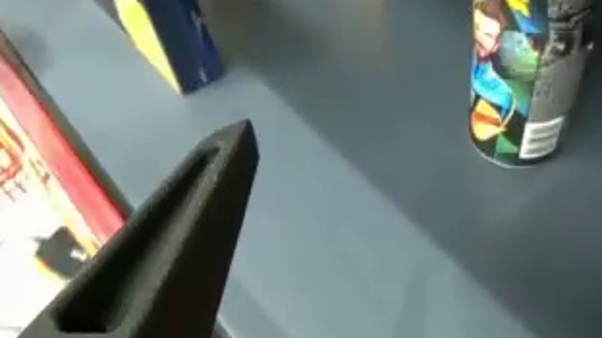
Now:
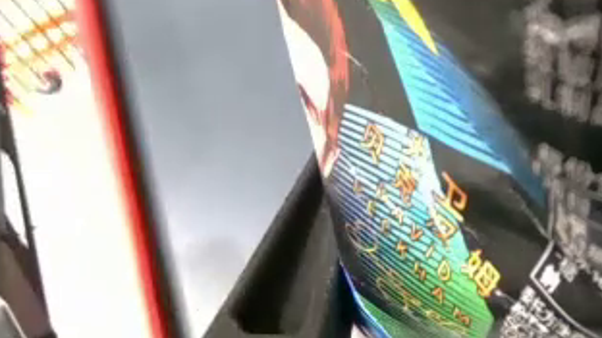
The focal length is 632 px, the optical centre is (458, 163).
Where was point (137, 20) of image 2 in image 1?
[110, 154]
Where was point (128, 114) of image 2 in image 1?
[124, 211]
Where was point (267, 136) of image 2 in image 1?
hidden
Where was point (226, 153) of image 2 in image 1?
hidden
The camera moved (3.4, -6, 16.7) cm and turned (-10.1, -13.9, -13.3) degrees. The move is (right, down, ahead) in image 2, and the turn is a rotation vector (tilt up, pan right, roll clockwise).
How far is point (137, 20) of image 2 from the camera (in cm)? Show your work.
In image 1: (110, 154)
Lens distortion: small
With the camera's turn undone = (110, 154) rotated by (10.1, 13.9, 13.3) degrees = (305, -11)
Disparity in x = 305 − 137 = 168 px
Pixels from centre = 305 − 458 = -153 px
Depth = (focal length × move right − pixels from centre × move ahead) / disparity = (632 × 3.4 − (-153) × 16.7) / 168 = (2148.8 − (-2555.1)) / 168 = 4703.9 / 168 = 28.0 cm
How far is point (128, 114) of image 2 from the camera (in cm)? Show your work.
In image 1: (124, 211)
Lens distortion: small
With the camera's turn undone = (124, 211) rotated by (10.1, 13.9, 13.3) degrees = (308, 45)
Disparity in x = 308 − 128 = 180 px
Pixels from centre = 308 − 458 = -150 px
Depth = (focal length × move right − pixels from centre × move ahead) / disparity = (632 × 3.4 − (-150) × 16.7) / 180 = (2148.8 − (-2505)) / 180 = 4653.8 / 180 = 25.9 cm
